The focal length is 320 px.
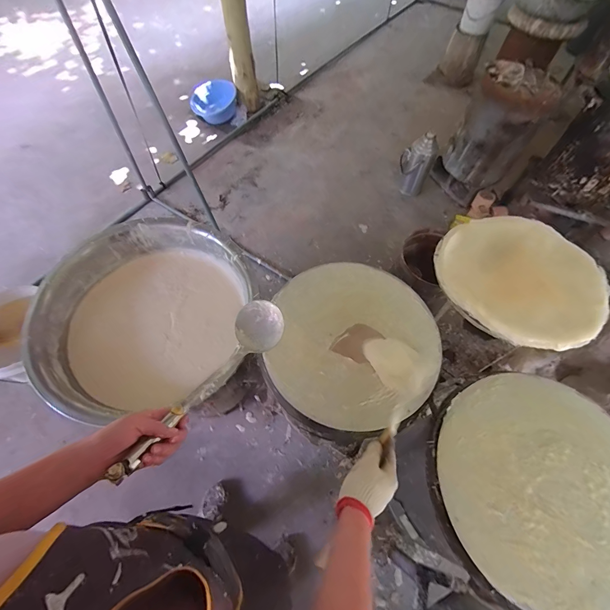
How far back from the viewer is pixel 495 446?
58.5 cm

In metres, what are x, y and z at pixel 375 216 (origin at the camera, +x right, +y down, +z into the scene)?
(0.451, -0.566, 2.022)

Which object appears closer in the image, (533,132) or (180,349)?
(180,349)

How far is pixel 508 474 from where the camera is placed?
56.4cm

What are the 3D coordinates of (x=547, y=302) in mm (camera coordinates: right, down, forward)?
(552, -6, 722)

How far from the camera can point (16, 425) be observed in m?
1.418

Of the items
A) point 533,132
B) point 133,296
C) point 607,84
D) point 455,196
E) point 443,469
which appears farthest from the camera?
point 455,196

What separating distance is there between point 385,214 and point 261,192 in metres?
0.809

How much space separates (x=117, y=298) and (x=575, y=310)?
3.841ft

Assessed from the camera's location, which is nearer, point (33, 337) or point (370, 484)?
point (370, 484)

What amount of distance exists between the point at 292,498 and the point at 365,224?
59.44 inches

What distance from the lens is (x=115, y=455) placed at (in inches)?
15.59

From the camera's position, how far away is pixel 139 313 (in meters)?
0.901

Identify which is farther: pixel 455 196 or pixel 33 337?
pixel 455 196

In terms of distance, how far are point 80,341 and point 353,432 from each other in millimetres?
755

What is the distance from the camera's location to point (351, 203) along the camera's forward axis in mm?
2020

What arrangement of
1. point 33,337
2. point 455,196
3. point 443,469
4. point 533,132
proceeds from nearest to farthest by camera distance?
point 443,469
point 33,337
point 533,132
point 455,196

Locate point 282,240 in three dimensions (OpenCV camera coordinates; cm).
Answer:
(-13.3, -37.5, 184.9)

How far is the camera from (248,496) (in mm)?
1259

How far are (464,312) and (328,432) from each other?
0.419 m

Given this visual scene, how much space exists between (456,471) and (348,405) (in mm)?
219

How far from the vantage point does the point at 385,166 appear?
2.215 m

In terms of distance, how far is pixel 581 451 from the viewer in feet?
1.920
